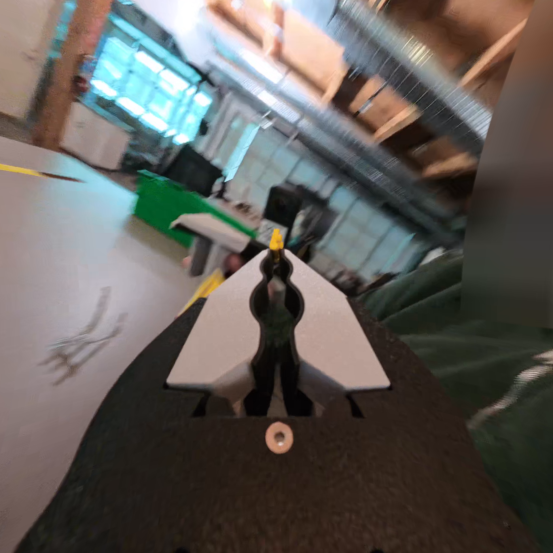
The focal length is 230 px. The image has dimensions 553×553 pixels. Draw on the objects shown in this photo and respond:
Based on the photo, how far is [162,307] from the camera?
30.6 cm

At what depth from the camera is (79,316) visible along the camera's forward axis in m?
0.221

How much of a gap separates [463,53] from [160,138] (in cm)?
509.2

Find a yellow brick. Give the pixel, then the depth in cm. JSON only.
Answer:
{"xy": [275, 239], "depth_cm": 14.4}

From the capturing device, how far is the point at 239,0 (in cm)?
325.4

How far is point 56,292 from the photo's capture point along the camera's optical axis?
0.232 metres

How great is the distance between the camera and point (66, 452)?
5.30 inches

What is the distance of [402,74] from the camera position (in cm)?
221.3

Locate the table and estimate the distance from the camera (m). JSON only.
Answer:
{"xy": [60, 269], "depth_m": 0.262}

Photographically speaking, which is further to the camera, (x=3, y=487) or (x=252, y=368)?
(x=3, y=487)

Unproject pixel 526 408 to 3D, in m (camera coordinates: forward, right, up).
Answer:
(0.172, 0.185, -0.098)

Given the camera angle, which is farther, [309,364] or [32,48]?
[32,48]

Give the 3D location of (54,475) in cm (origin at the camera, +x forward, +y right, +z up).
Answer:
(12.4, -11.9, -10.7)

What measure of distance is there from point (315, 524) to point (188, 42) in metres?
5.750

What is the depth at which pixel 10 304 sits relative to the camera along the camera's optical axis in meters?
0.193

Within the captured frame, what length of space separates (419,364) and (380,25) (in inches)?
120.07

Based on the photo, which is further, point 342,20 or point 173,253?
point 342,20

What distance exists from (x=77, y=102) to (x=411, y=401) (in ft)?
16.869

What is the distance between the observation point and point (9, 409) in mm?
138
